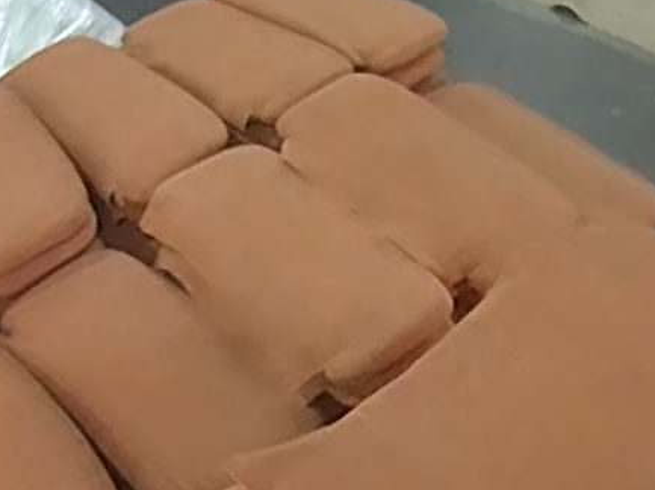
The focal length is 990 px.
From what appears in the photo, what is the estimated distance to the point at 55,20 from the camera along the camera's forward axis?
2.245 metres

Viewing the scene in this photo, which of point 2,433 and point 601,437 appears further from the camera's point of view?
point 2,433

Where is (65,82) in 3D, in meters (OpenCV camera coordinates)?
(-0.427, -0.265, 1.595)

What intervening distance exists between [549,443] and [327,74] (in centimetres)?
97.7

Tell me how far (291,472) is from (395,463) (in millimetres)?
76

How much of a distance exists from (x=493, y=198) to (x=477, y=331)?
25.31 inches

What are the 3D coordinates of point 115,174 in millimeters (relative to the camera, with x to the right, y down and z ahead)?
(-309, -102, 1434)

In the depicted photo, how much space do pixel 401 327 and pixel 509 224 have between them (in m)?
0.284

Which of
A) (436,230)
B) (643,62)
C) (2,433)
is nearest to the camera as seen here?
(2,433)

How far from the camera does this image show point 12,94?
5.183 feet

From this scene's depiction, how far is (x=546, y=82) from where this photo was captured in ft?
8.154

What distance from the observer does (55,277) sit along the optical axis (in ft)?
4.461

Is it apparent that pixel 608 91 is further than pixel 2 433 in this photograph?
Yes

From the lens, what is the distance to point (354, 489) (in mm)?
704

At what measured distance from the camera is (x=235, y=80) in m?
1.556

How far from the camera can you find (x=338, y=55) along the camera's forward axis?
1.601 meters

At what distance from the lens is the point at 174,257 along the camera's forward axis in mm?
1386

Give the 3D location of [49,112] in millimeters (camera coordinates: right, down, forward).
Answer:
(-442, -210, 1552)

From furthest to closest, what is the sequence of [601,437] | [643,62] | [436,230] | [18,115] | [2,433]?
[643,62], [18,115], [436,230], [2,433], [601,437]

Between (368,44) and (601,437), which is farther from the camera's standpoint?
(368,44)

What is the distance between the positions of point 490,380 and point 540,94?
184.1 centimetres

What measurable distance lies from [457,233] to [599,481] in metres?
0.673

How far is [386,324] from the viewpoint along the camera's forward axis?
3.788ft
